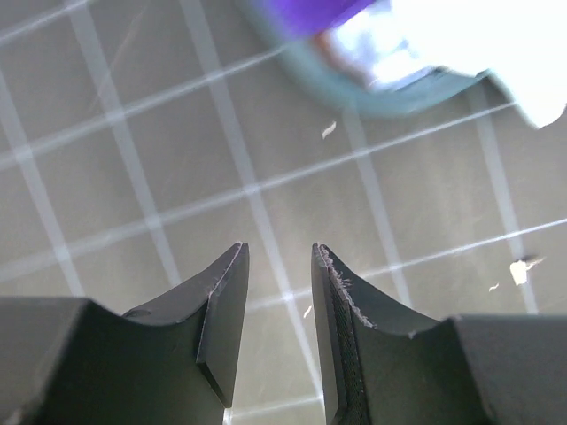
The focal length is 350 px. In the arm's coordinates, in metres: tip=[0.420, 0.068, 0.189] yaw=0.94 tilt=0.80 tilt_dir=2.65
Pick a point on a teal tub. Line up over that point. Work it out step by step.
Teal tub: pixel (390, 99)
Where the gripper would land: (309, 215)
Error right in the image ≈ 0.059 m
Error up in the image ≈ 0.085 m
Image right, in the arm's axes = (cos(yaw), sin(yaw)) = (cos(0.94), sin(0.94)) = (0.590, 0.808)
Image up, in the arm's axes = (-sin(yaw), cos(yaw)) = (-0.808, 0.590)
Move = error right × image right + error up × image up = 0.059 × (0.590, 0.808) + 0.085 × (-0.808, 0.590) = (-0.034, 0.098) m
New position = tip + move = (0.420, 0.068) + (-0.034, 0.098) = (0.386, 0.166) m
Distance to move = √((-0.034)² + 0.098²) = 0.104 m
Lined up to begin with (within 0.02 m)? 0.104 ≥ 0.02, so no
